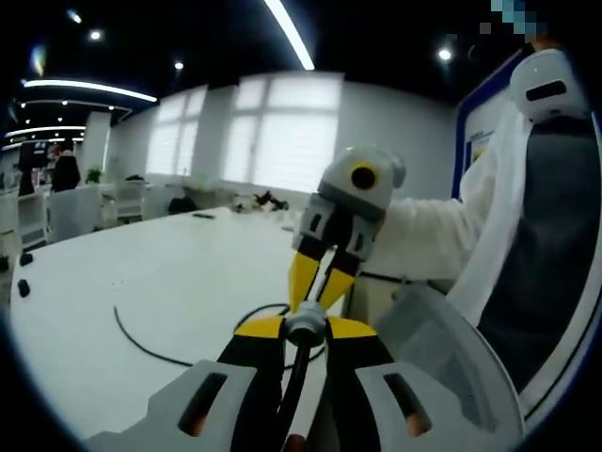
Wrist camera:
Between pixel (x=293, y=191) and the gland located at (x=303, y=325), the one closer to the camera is the gland located at (x=303, y=325).
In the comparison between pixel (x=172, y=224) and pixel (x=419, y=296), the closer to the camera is pixel (x=419, y=296).
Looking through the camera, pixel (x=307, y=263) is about 6 inches away.
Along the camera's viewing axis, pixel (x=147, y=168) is 122 inches out.
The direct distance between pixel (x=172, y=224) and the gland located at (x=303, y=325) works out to 47 inches.
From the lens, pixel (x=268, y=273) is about 27 inches away.
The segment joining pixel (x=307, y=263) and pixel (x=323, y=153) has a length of 97 inches.
